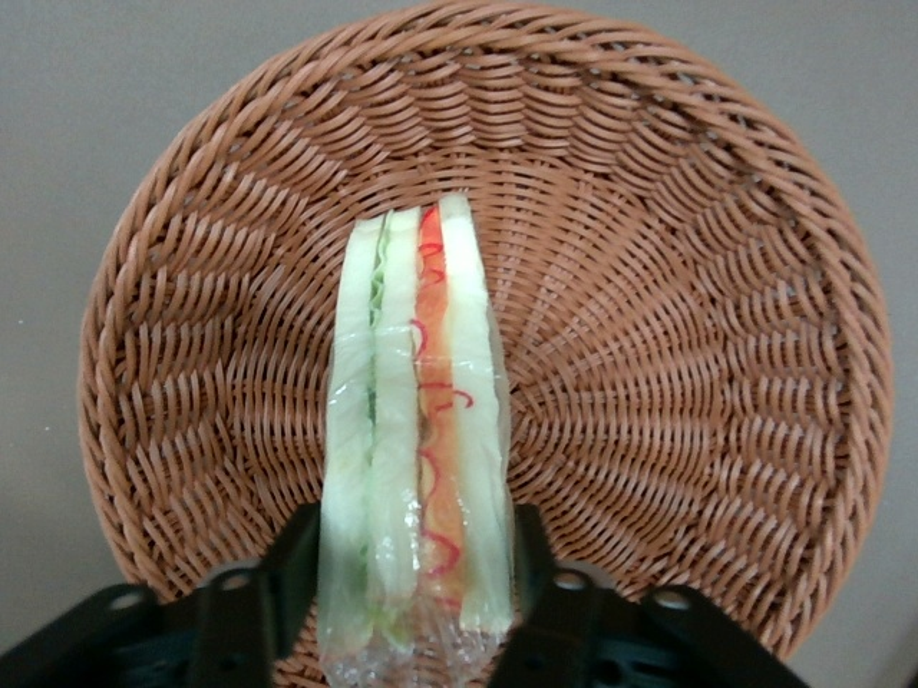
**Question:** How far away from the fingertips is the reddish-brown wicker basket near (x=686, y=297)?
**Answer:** 14.6 centimeters.

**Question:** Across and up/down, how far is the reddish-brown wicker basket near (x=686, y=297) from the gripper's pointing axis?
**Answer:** Right: 10.6 centimeters, up: 6.3 centimeters.

